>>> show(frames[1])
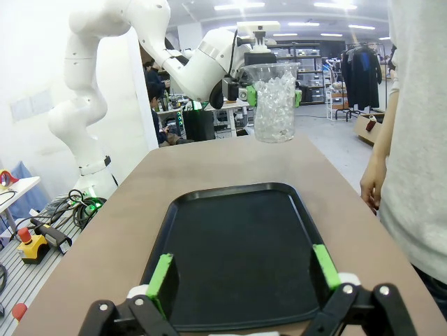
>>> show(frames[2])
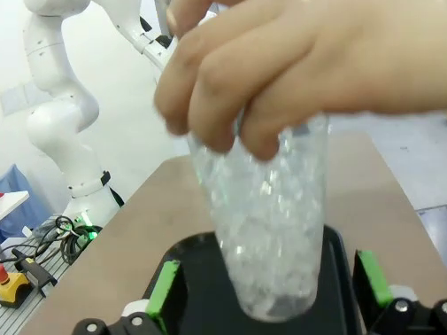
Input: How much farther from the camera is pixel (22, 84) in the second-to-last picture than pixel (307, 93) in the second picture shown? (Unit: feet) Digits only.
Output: 5.4
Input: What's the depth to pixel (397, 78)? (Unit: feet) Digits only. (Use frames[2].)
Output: 0.3
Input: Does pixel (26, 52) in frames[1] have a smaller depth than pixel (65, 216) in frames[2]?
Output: No.
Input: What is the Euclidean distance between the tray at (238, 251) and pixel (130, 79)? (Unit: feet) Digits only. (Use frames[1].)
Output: 5.6
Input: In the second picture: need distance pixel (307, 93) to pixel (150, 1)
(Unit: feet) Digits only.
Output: 6.6
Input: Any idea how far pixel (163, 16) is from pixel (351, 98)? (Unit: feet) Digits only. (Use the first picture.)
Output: 14.2
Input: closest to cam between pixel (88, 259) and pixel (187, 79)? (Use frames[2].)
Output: pixel (187, 79)
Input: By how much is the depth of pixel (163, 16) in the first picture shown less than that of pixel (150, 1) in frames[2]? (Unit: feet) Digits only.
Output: 4.2
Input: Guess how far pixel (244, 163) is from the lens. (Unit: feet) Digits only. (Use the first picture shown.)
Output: 2.2
